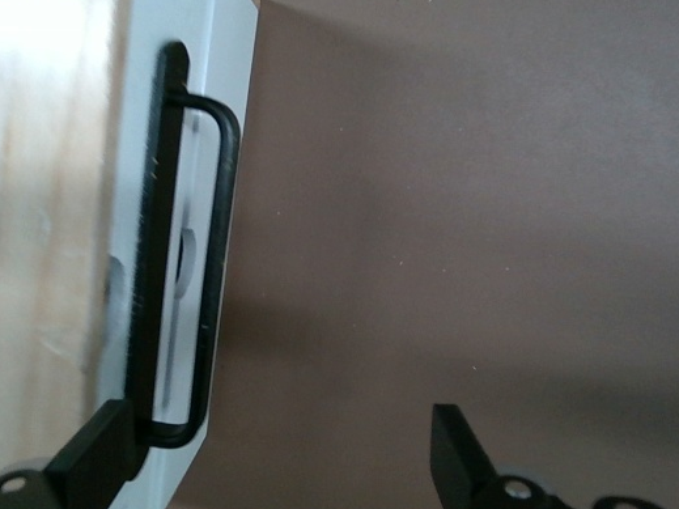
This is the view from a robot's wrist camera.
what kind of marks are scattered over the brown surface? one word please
specks

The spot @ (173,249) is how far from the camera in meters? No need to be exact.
0.22 m

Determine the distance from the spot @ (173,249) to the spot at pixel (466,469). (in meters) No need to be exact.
0.15 m

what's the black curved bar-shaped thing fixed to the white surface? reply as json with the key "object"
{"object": "handle"}

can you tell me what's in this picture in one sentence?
a black handle on a white piece with pale wood beside it, next to a plain brown surface, with black gripper fingers poking in at the bottom.

